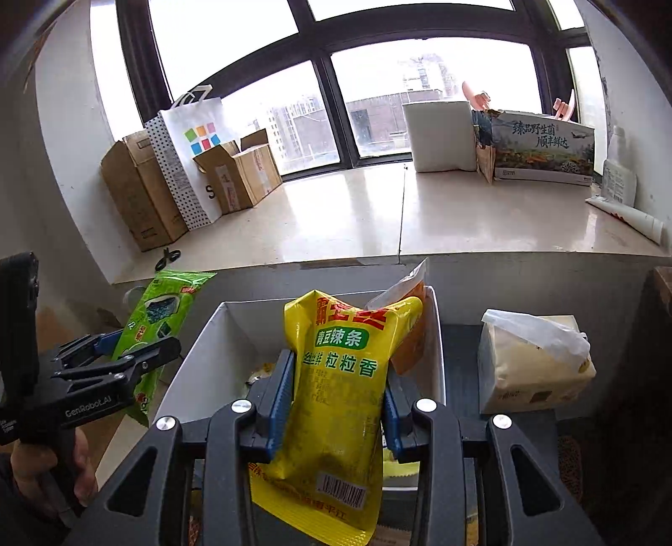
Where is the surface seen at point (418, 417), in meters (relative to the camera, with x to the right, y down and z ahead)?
(0.028, 0.041, 0.073)

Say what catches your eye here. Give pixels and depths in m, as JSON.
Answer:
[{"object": "white box", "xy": [202, 361], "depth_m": 0.304}, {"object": "tissue pack", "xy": [534, 370], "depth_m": 0.191}]

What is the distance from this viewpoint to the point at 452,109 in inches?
17.07

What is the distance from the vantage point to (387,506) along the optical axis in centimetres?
19.7

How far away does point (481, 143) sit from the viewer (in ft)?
1.355

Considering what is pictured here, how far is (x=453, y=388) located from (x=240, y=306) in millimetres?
310

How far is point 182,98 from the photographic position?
53.8 centimetres

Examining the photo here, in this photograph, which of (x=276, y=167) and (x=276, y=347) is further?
(x=276, y=167)

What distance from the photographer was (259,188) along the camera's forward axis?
0.727 meters

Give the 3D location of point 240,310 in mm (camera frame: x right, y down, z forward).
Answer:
(-131, 29, 358)

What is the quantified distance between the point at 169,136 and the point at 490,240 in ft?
2.609

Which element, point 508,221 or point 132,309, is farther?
point 132,309

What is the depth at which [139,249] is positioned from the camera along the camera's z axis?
77.2 centimetres

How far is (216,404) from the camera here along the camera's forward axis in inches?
12.35

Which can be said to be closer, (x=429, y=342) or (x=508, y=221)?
(x=429, y=342)

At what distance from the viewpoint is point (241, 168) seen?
0.642 meters

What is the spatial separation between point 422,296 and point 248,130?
90.5 centimetres
